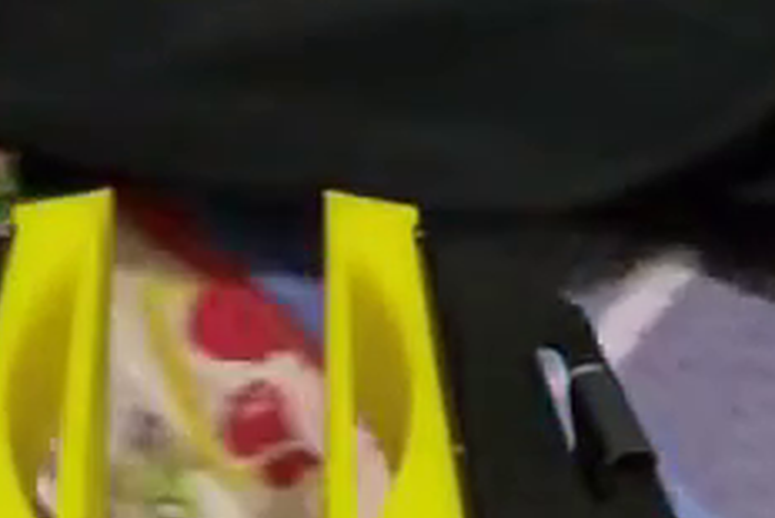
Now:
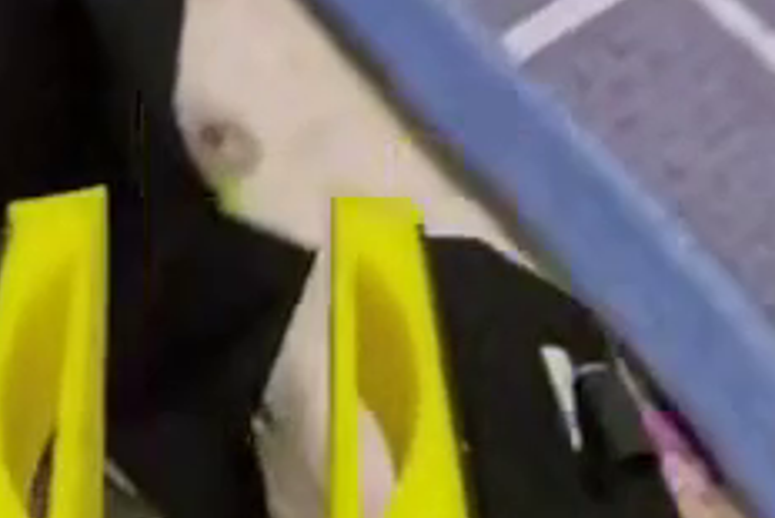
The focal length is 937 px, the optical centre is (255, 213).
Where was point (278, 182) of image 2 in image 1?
out of view
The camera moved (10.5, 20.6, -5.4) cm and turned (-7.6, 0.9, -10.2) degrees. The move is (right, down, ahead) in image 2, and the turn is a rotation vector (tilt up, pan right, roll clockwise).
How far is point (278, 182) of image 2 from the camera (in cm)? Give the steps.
In image 1: out of view, so can't triangulate
Depth by eye ≈ 25.4 cm
